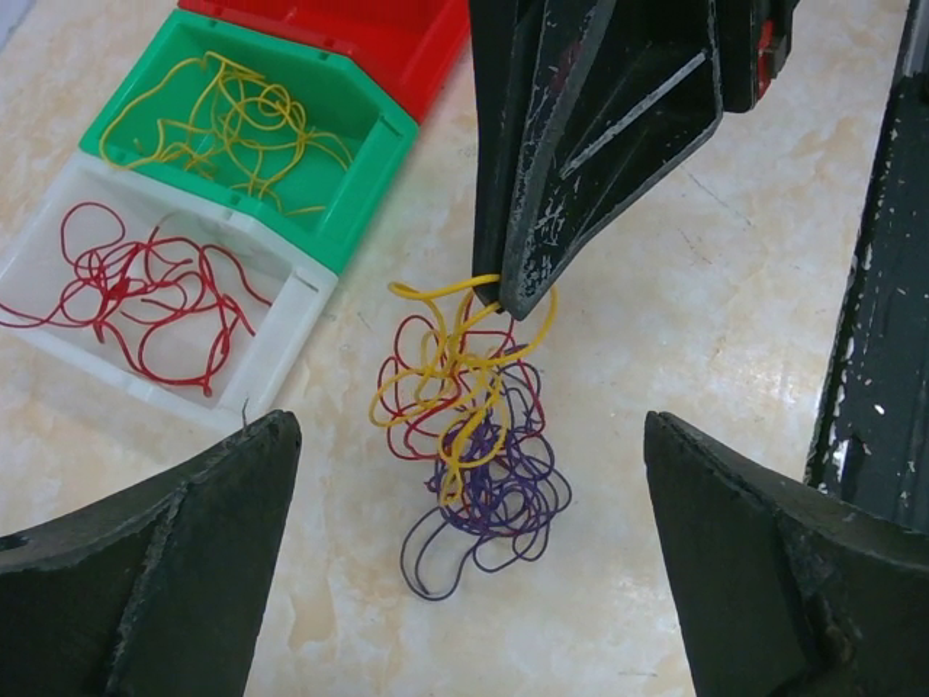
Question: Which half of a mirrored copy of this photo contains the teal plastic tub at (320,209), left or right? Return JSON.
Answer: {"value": "right"}

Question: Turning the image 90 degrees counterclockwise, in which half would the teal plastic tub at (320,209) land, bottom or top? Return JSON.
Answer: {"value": "bottom"}

